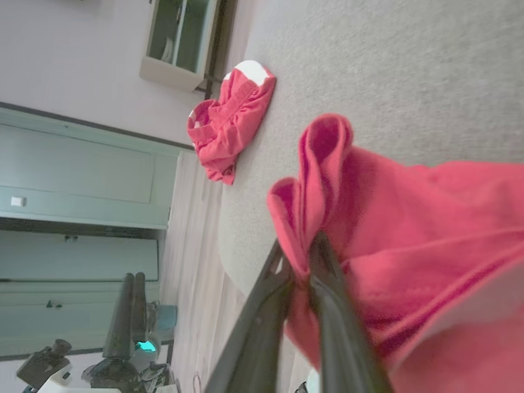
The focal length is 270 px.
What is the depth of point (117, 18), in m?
1.705
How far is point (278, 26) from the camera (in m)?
0.333
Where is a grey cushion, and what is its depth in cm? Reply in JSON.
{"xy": [498, 79], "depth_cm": 11.4}
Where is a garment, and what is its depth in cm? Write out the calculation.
Position in the image: (225, 119)
Opposite edges: (203, 166), (252, 61)
Size in pixels = √((252 - 203)² + (166 - 61)²) = 116 px
True size ≈ 15.5 cm
Depth = focal length · true size / size in pixels = 270 · 15.5 / 116 = 36.1 cm
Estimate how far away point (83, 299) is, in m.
2.695
